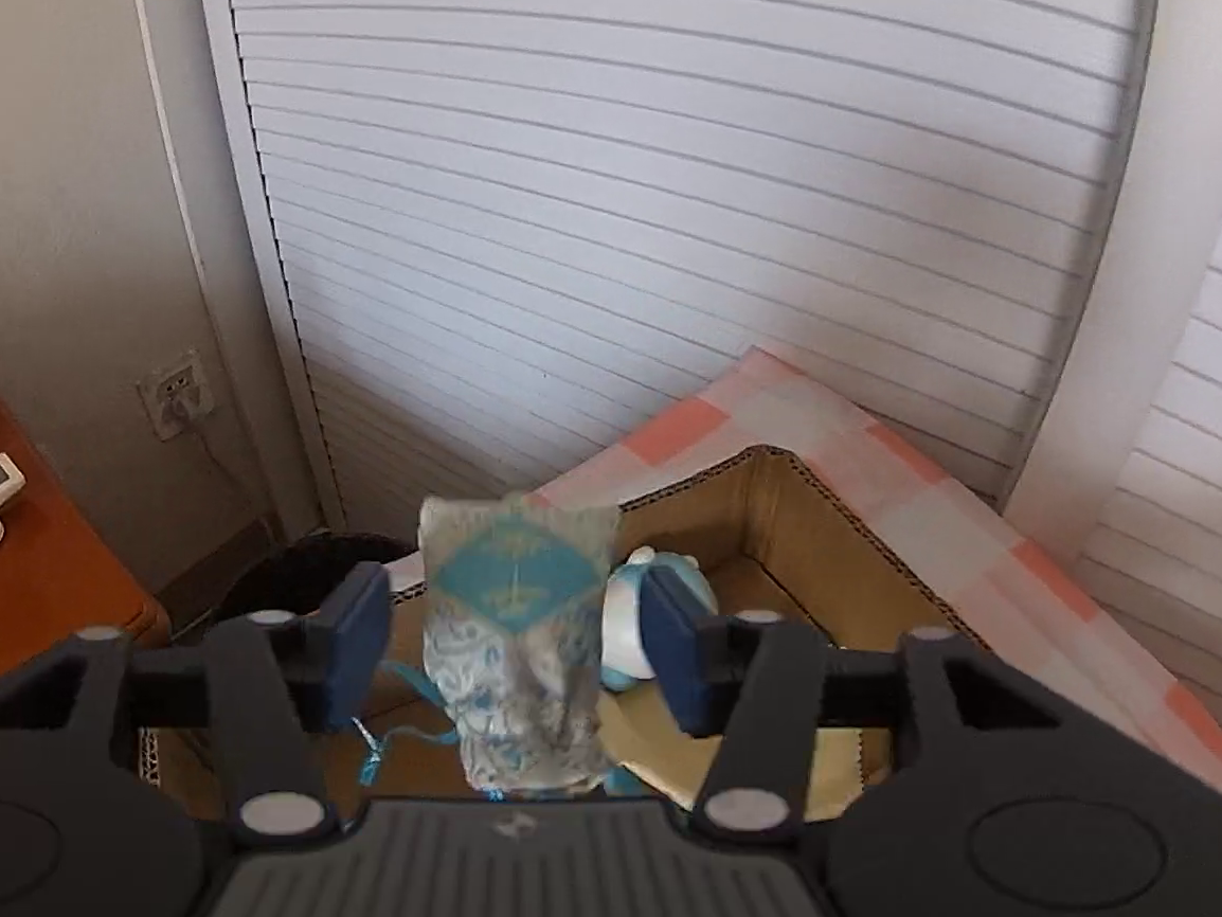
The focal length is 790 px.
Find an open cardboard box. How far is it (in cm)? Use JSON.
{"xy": [821, 521], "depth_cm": 27.9}
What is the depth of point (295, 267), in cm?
80.5
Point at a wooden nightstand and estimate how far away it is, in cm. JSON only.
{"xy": [27, 595], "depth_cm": 41.6}
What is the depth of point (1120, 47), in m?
0.24
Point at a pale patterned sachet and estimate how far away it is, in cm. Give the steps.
Pixel: (519, 637)
Endpoints: (423, 650), (602, 643)
Size in the image = √((602 - 423)² + (650 - 643)²) = 179 px
Actual size ≈ 3.3 cm
Distance from the camera = focal length × actual size / size in the image = 790 × 3.3 / 179 = 14.6 cm
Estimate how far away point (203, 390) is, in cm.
88.9
